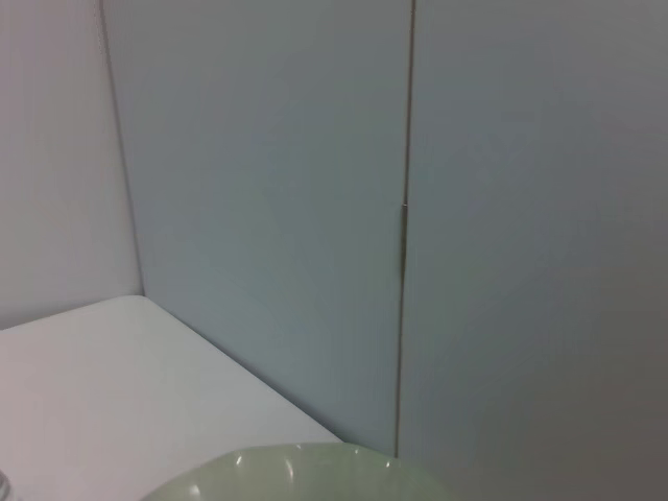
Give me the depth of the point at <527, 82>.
About 29.6 cm
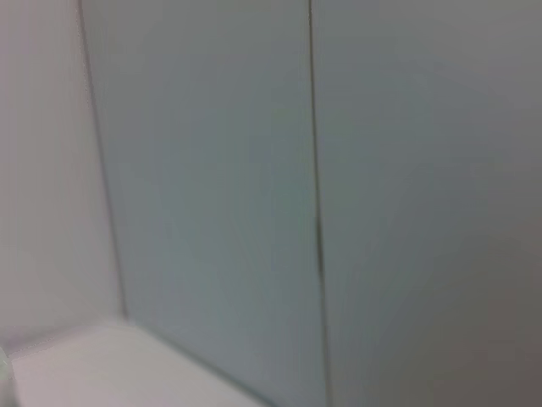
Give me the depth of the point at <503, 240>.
About 31.4 cm
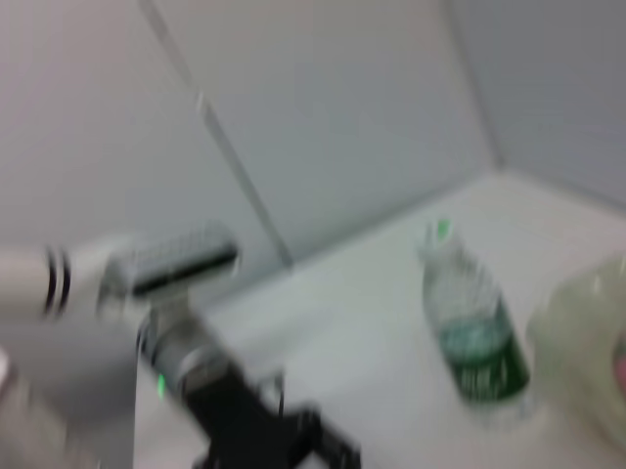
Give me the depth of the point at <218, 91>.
About 78.0 cm
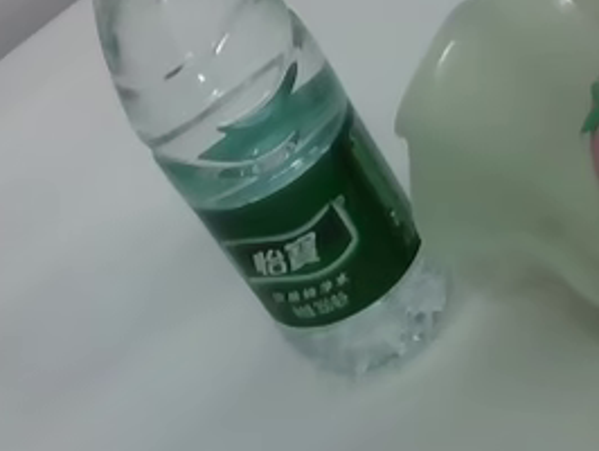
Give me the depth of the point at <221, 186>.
About 39.6 cm
